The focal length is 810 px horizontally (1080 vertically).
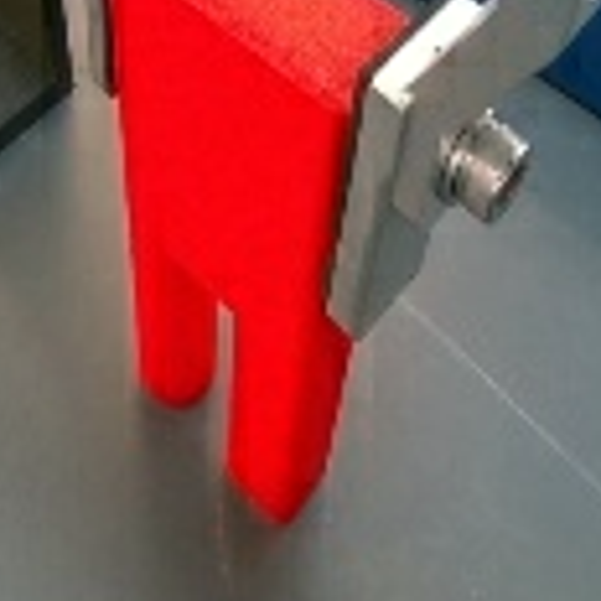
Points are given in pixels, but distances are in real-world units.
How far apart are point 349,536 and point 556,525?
0.050 metres

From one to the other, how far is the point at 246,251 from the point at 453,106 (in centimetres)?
4.7

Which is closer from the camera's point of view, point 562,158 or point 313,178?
point 313,178

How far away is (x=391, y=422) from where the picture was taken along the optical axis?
0.689 feet

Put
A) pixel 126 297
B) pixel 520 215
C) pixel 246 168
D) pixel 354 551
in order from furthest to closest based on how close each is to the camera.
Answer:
1. pixel 520 215
2. pixel 126 297
3. pixel 354 551
4. pixel 246 168

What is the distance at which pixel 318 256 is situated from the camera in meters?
0.132

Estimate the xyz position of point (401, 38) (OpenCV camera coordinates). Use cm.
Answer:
(1.3, -2.6, 11.0)

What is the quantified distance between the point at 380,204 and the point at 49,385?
0.392 feet

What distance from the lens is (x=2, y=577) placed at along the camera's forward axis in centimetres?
18.0

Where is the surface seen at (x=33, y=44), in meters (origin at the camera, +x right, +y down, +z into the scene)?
(-0.082, -0.059, 0.241)

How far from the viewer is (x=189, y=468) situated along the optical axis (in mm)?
198

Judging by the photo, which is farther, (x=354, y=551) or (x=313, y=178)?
(x=354, y=551)

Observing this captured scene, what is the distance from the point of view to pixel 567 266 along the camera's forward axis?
23.9cm

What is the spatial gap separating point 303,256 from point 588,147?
157 mm

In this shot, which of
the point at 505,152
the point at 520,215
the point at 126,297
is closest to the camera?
the point at 505,152

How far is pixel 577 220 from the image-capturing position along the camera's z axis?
0.248m

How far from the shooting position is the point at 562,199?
0.822 ft

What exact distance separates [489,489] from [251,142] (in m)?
0.108

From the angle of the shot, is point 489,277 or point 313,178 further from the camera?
point 489,277

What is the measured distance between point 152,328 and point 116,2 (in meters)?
0.068

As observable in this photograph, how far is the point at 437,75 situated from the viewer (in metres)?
0.106

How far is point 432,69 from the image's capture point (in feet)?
0.345

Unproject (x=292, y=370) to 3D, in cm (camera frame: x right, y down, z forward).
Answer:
(-0.2, 1.0, 15.3)
